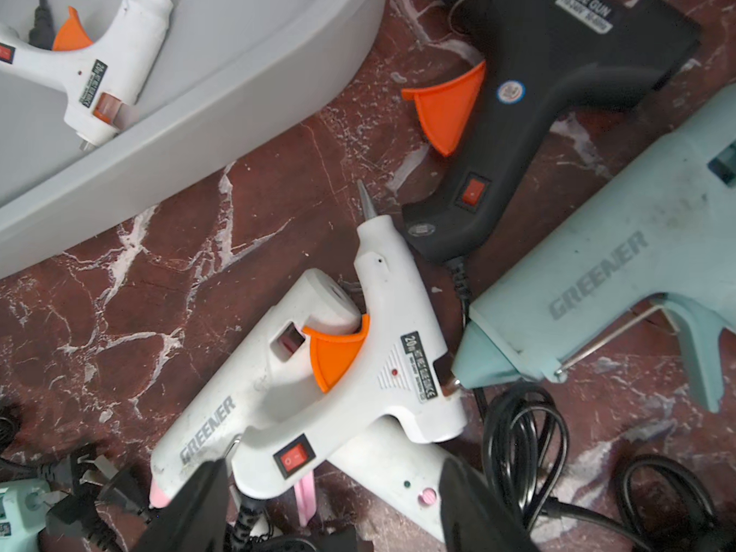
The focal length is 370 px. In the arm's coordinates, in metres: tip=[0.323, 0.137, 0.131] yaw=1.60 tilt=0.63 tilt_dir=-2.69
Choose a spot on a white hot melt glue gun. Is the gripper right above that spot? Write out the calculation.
White hot melt glue gun: at (82, 69)
Where the gripper would land: (380, 407)
Error right in the image ≈ -0.197 m
Error up in the image ≈ 0.188 m
Image right, in the arm's axes = (cos(yaw), sin(yaw)) = (cos(1.60), sin(1.60)) = (-0.029, 1.000)
Image up, in the arm's axes = (-sin(yaw), cos(yaw)) = (-1.000, -0.029)
Move = error right · image right + error up · image up = -0.197 · (-0.029, 1.000) + 0.188 · (-1.000, -0.029) = (-0.182, -0.202) m
Goal = tip + move = (0.323, 0.137) + (-0.182, -0.202) = (0.141, -0.065) m
Distance to move = √((-0.182)² + (-0.202)²) = 0.272 m
Lined up (within 0.02 m)? 0.272 ≥ 0.02, so no
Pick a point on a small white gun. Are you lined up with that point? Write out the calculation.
Small white gun: at (371, 379)
Where the gripper would land: (380, 407)
Error right in the image ≈ -0.004 m
Error up in the image ≈ 0.011 m
Image right, in the arm's axes = (cos(yaw), sin(yaw)) = (cos(1.60), sin(1.60)) = (-0.029, 1.000)
Image up, in the arm's axes = (-sin(yaw), cos(yaw)) = (-1.000, -0.029)
Move = error right · image right + error up · image up = -0.004 · (-0.029, 1.000) + 0.011 · (-1.000, -0.029) = (-0.011, -0.004) m
Goal = tip + move = (0.323, 0.137) + (-0.011, -0.004) = (0.312, 0.133) m
Distance to move = √((-0.011)² + (-0.004)²) = 0.012 m
Lined up (within 0.02 m)? 0.012 < 0.02, so yes
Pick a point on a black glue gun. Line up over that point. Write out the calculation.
Black glue gun: at (547, 61)
Where the gripper would land: (380, 407)
Error right in the image ≈ 0.075 m
Error up in the image ≈ 0.143 m
Image right, in the arm's axes = (cos(yaw), sin(yaw)) = (cos(1.60), sin(1.60)) = (-0.029, 1.000)
Image up, in the arm's axes = (-sin(yaw), cos(yaw)) = (-1.000, -0.029)
Move = error right · image right + error up · image up = 0.075 · (-0.029, 1.000) + 0.143 · (-1.000, -0.029) = (-0.145, 0.071) m
Goal = tip + move = (0.323, 0.137) + (-0.145, 0.071) = (0.178, 0.208) m
Distance to move = √((-0.145)² + 0.071²) = 0.161 m
Lined up already (within 0.02 m)? 0.161 ≥ 0.02, so no
